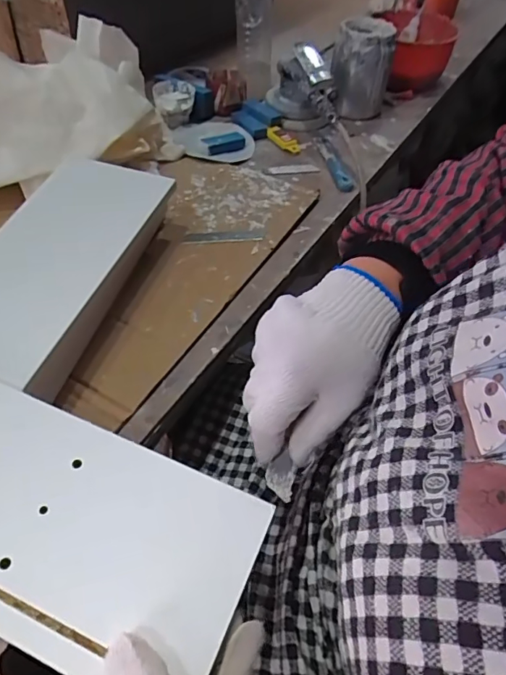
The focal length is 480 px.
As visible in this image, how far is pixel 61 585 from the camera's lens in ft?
0.85

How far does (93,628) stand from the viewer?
247 millimetres

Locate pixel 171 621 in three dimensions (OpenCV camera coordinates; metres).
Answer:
(-0.043, 0.149, 0.253)

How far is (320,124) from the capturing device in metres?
0.77

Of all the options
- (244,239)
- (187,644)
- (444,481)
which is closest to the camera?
(444,481)

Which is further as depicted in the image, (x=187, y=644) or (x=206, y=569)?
(x=206, y=569)

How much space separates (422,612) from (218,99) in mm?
751

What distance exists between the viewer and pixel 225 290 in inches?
20.37

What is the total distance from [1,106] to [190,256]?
11.45 inches

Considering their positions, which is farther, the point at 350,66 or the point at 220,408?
the point at 350,66

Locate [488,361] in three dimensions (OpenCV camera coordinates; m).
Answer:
(0.107, 0.011, 0.219)

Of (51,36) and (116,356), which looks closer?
(116,356)

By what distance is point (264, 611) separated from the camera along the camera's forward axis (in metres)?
0.36

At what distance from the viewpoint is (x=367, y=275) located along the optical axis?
318mm

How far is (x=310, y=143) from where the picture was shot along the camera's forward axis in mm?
745

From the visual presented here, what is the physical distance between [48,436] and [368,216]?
264 mm

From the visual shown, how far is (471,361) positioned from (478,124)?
2.12 metres

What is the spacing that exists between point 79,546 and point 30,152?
1.590 ft

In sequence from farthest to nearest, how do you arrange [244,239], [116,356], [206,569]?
1. [244,239]
2. [116,356]
3. [206,569]

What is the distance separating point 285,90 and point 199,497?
0.68 meters

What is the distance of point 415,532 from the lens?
20.6cm

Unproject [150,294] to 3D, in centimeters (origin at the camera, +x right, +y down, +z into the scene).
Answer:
(-10.8, -4.5, 50.8)

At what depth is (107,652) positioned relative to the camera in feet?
0.78
